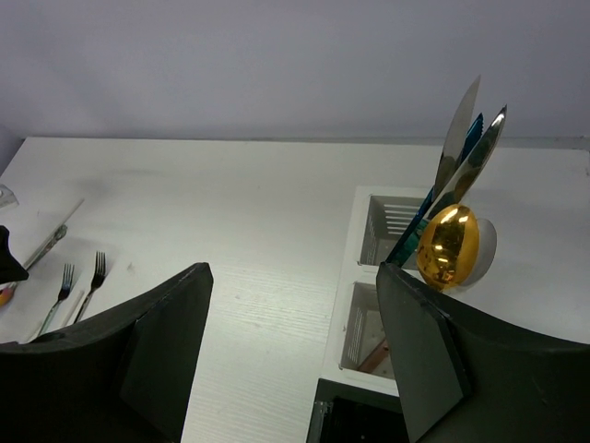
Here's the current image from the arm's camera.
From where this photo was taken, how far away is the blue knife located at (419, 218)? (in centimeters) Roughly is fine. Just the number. 35
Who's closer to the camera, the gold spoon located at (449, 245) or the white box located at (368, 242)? gold spoon
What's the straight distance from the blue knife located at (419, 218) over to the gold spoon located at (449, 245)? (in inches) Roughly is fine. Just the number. 3
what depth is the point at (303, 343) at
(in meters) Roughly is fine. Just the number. 0.45
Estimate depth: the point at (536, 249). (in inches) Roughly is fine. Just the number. 16
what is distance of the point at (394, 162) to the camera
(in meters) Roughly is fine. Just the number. 0.53
